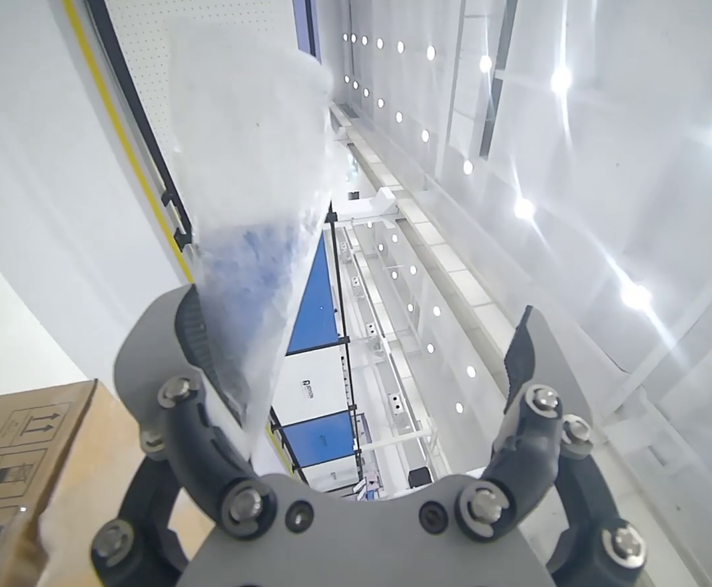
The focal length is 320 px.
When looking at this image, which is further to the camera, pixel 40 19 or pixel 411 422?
pixel 411 422

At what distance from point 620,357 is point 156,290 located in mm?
5546

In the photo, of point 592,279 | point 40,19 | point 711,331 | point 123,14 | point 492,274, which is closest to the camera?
point 40,19

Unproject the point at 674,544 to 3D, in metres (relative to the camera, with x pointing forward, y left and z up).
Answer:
(3.327, -3.920, -3.115)

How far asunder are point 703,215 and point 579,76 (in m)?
2.384

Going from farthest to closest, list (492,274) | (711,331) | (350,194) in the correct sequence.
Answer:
1. (350,194)
2. (492,274)
3. (711,331)

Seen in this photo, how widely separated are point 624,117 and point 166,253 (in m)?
5.121

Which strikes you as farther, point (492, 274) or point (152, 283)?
point (492, 274)

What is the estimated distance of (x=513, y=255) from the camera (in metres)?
5.819

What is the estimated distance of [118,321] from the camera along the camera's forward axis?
4.962 feet

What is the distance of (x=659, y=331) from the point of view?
3.688 meters

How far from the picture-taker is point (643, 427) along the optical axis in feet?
12.472

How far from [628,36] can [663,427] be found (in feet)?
15.426

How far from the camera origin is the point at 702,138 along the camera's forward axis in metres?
2.856

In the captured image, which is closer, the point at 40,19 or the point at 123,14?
the point at 40,19

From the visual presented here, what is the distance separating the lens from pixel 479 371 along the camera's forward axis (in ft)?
21.445

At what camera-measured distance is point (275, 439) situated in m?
4.159

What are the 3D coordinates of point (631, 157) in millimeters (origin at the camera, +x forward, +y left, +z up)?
(3624, -3380, 1682)

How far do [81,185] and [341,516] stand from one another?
6.235 feet

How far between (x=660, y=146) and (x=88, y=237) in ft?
17.165

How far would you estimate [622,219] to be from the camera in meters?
3.892

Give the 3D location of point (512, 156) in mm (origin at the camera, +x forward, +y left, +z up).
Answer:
(5351, -2704, 2385)

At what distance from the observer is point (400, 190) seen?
28.032 feet
